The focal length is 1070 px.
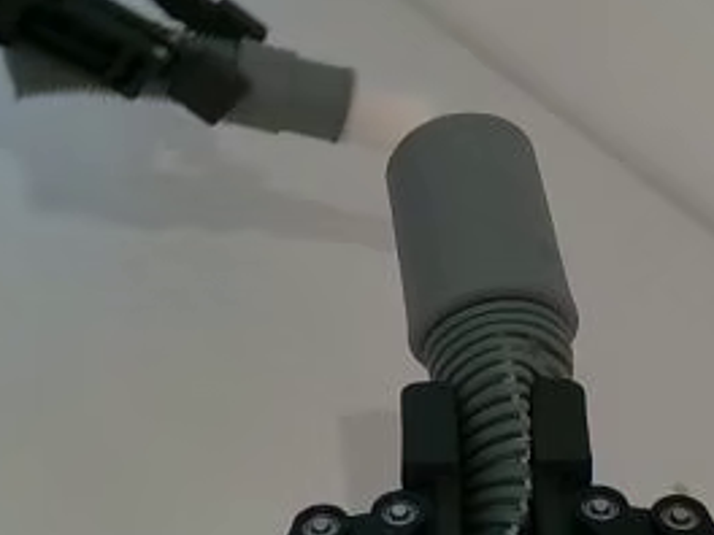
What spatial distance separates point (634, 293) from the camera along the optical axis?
488 millimetres

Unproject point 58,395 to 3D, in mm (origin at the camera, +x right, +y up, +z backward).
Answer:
(-91, -39, -333)

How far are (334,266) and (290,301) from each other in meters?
0.03

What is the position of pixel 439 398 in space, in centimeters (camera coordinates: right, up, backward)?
(1.3, -2.0, -16.4)

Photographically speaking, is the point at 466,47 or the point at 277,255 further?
the point at 466,47

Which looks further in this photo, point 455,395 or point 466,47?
point 466,47

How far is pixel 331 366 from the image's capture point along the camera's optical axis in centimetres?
35.9

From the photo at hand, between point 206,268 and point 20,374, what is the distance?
0.08 meters

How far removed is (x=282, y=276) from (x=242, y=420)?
7.6 cm

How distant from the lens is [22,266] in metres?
0.38

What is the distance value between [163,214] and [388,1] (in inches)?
16.47

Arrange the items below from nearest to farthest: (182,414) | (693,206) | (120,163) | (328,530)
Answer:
1. (328,530)
2. (182,414)
3. (120,163)
4. (693,206)

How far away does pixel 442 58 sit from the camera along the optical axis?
28.37 inches

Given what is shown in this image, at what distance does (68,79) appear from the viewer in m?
0.30

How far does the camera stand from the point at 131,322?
363 millimetres

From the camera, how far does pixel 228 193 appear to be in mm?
433

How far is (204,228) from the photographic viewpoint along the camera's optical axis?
411 millimetres
